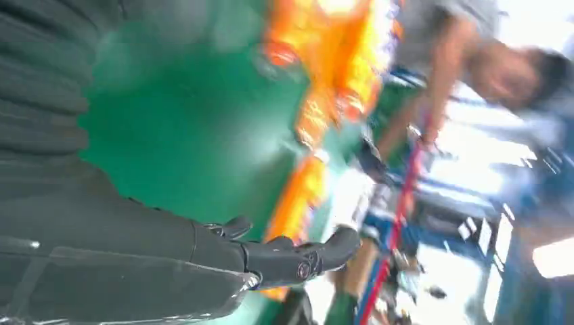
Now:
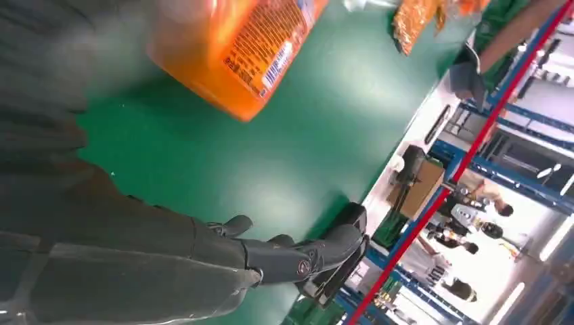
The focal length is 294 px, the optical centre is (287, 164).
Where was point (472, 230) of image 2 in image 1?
[421, 295]
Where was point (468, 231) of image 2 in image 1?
[418, 297]
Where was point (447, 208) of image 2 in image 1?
[393, 279]
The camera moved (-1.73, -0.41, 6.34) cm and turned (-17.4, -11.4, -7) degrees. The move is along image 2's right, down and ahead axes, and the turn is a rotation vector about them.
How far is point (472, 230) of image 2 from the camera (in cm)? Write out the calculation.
Same point in image 1: (421, 295)
Lens distortion: small
With the camera's turn undone = (421, 295) rotated by (17.4, 11.4, 7) degrees = (470, 225)
Shift in y = 225 - 230 = -5 px, too small to triangulate
Depth by eye: about 342.8 cm
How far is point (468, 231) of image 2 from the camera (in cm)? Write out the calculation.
Same point in image 1: (418, 297)
Lens distortion: small
With the camera's turn undone = (418, 297) rotated by (17.4, 11.4, 7) degrees = (466, 226)
Shift in y = 226 - 231 = -5 px, too small to triangulate
Depth by eye: about 344.6 cm
